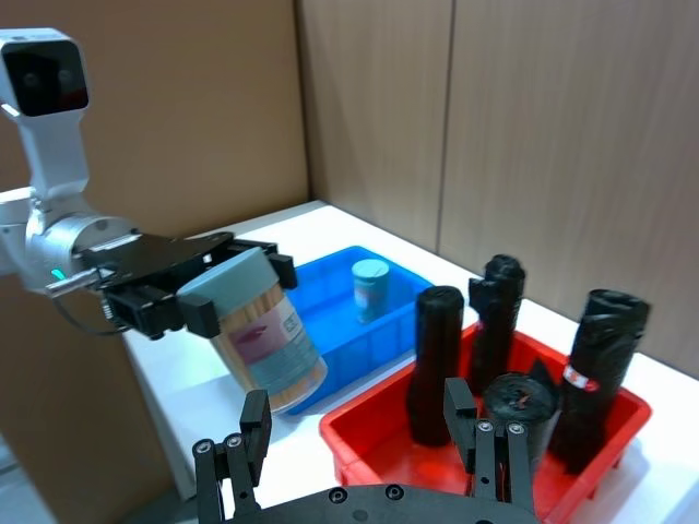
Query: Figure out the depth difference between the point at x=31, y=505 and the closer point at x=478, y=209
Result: The point at x=31, y=505 sits deeper in the scene than the point at x=478, y=209, by 38.4 cm.
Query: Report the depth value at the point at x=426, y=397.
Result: The distance from the camera to the point at x=426, y=397 is 39.1 cm.
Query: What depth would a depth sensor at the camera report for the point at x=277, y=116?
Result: The image puts the point at x=277, y=116 at a depth of 90.3 cm.
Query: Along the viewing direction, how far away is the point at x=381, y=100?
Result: The distance from the camera to the point at x=381, y=100 is 75.0 cm.
